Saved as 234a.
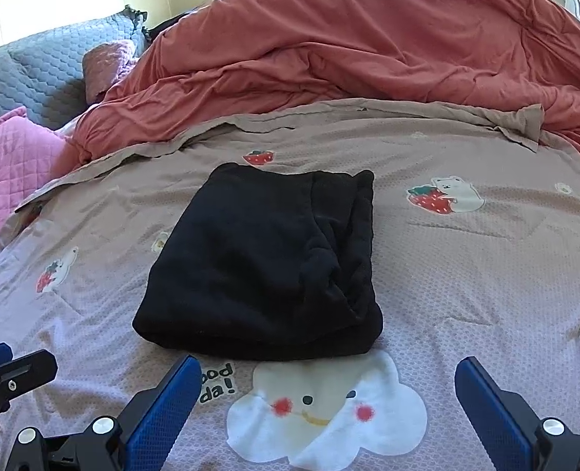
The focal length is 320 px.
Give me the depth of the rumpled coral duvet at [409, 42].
597mm

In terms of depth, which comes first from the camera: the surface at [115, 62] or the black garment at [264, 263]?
The black garment at [264, 263]

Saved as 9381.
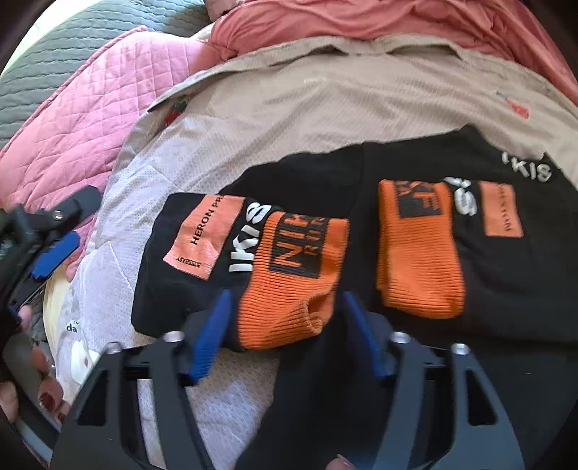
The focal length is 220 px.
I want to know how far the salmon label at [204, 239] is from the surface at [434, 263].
155mm

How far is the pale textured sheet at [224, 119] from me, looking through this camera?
270mm

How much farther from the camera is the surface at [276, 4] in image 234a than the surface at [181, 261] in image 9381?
425mm

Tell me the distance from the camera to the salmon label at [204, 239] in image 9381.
156mm

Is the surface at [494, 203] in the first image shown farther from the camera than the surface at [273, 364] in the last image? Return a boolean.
True

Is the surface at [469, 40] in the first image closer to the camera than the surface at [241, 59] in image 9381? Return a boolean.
False

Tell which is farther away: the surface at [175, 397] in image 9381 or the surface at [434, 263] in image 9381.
The surface at [434, 263] in image 9381

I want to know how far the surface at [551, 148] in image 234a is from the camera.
457mm

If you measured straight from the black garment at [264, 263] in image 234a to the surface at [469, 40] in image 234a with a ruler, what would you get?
738mm

